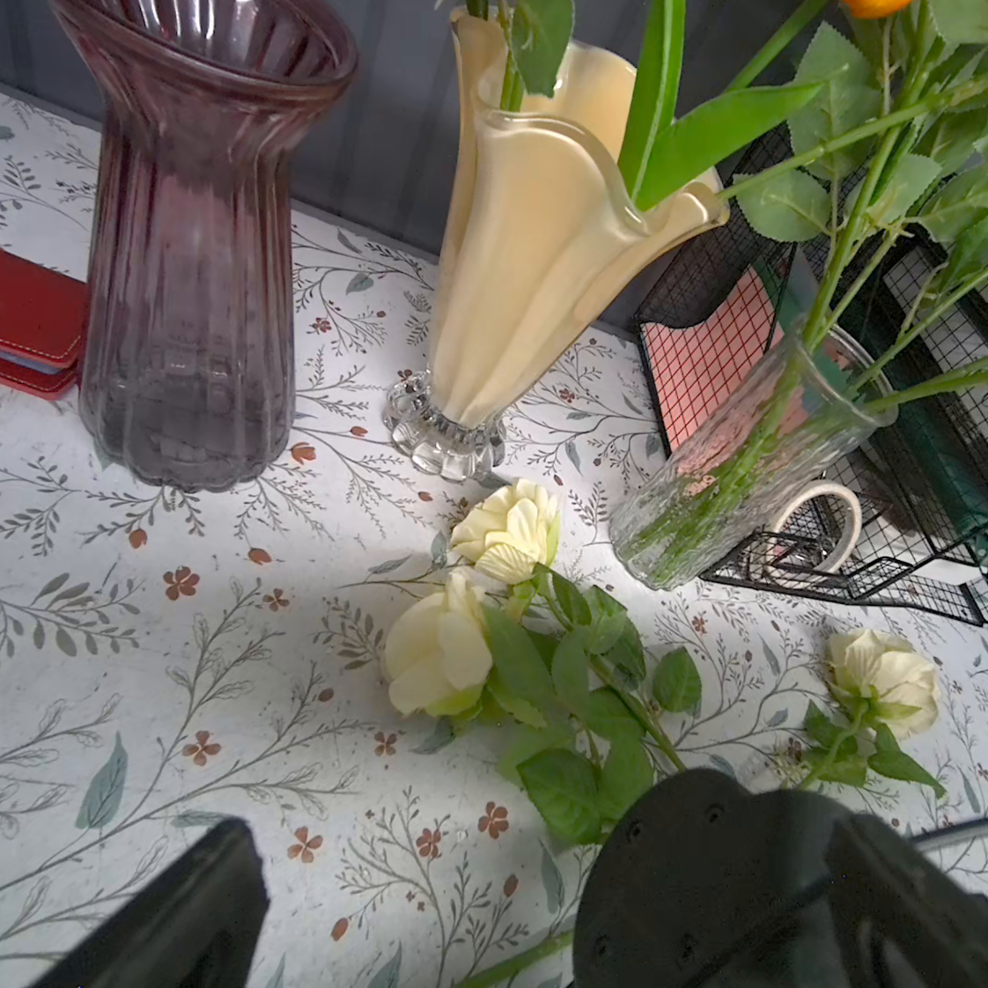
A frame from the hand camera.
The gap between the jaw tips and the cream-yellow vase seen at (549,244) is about 24.2 centimetres.
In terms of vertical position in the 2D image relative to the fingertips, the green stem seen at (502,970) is further down.
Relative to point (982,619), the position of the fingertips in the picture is lower.
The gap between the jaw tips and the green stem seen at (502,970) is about 23.1 centimetres.
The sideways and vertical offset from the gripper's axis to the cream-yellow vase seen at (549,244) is 0.5 centimetres right and 6.7 centimetres up.
